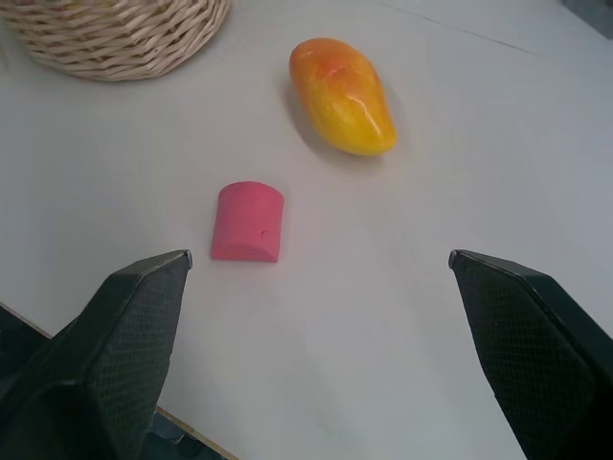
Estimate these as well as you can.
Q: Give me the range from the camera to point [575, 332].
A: 6.1 cm or so.
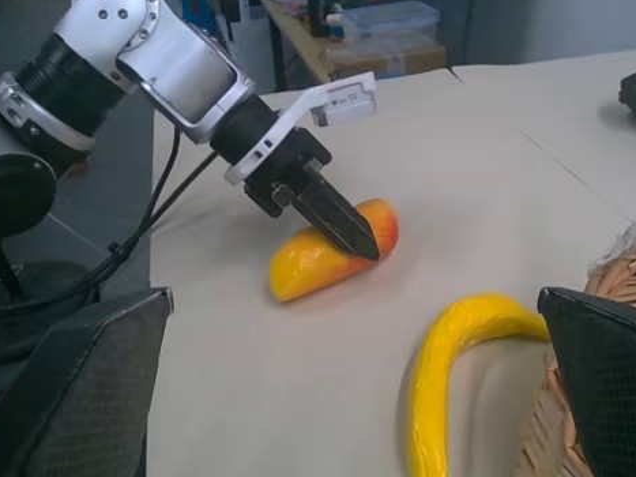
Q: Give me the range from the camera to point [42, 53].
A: 33.5 cm or so.
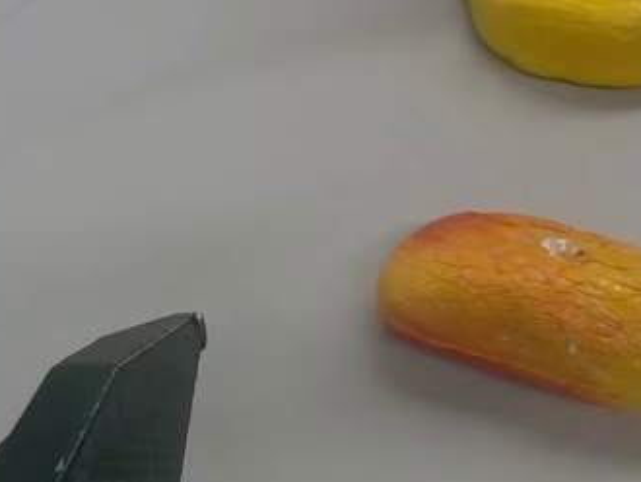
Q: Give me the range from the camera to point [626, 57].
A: 26.1 cm or so.
